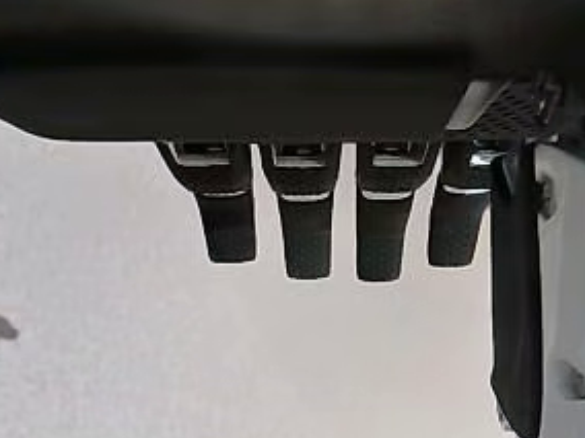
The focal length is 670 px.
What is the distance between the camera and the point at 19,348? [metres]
around 0.658 metres

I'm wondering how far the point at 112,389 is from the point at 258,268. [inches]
around 10.1 inches

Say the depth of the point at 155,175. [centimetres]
around 81.8 centimetres

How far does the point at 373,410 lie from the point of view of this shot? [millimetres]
around 967 millimetres

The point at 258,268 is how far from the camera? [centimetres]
around 88.5 centimetres

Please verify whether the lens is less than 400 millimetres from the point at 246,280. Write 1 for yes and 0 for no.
0

